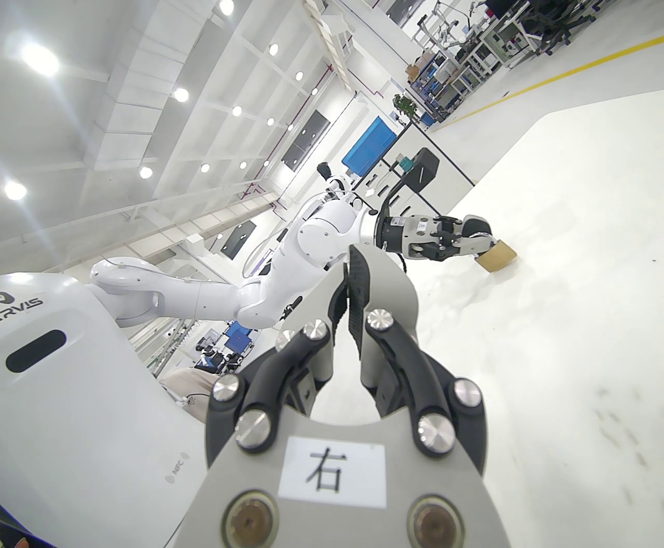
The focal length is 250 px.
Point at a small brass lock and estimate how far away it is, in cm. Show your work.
Location: (497, 255)
Opposite edges: (484, 268), (509, 247)
Size in the image = √((509 − 484)² + (268 − 247)²) = 33 px
Actual size ≈ 4.3 cm
Depth = focal length × actual size ÷ size in the image = 250 × 4.3 ÷ 33 = 32.6 cm
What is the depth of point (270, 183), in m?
5.925
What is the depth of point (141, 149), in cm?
322.5
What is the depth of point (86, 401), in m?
0.279
